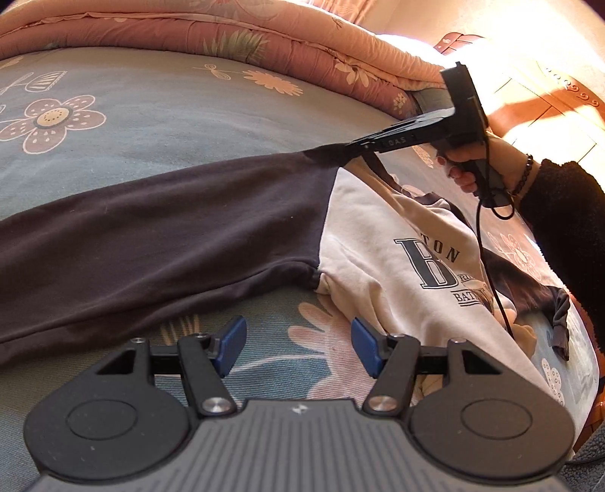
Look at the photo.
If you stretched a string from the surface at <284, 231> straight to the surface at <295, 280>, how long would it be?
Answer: I get 0.046 m.
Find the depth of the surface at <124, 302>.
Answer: About 0.145 m.
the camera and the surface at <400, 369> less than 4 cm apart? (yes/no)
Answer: no
